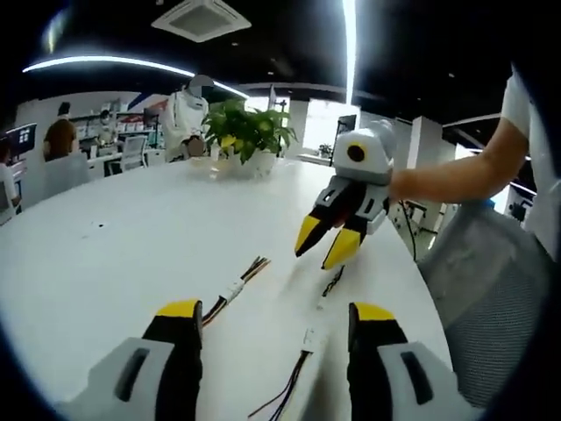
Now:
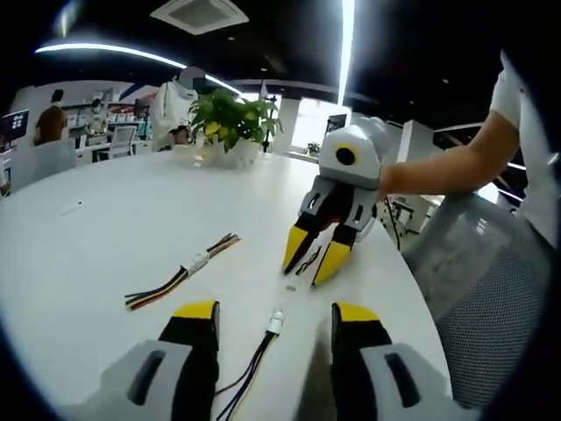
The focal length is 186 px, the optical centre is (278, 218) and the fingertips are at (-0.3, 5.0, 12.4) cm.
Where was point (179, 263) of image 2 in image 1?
[215, 291]
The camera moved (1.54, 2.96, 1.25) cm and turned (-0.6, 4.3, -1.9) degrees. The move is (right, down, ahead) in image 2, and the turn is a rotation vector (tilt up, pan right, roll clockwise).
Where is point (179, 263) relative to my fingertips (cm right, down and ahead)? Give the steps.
Match in image 1: (215, 291)
Lens distortion: too large to triangulate
Depth by eye ≈ 16.6 cm
Right of the camera ≈ -10.1 cm
Down from the camera ≈ 4.6 cm
From the fingertips = (right, down, depth) - fingertips = (-10.1, 4.6, 16.6) - (-0.3, 5.0, 12.4) = (-9.8, -0.4, 4.2) cm
Is that point where the fingertips would close? no
